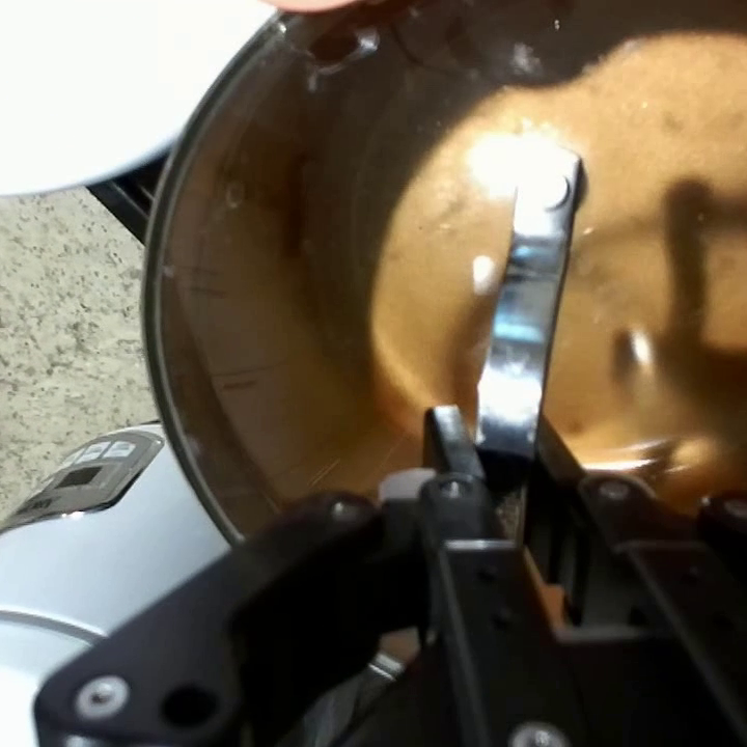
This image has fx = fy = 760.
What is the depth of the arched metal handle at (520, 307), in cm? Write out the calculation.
Real size ≈ 1.2 cm
Endpoints: (495, 303), (557, 313)
Apparent size = √((557 - 495)² + (313 - 303)²) = 63 px
Distance from the camera = focal length × real size / apparent size = 760 × 1.2 / 63 = 14.5 cm
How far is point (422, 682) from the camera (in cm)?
8.8
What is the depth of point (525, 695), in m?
0.075
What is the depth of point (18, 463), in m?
0.612
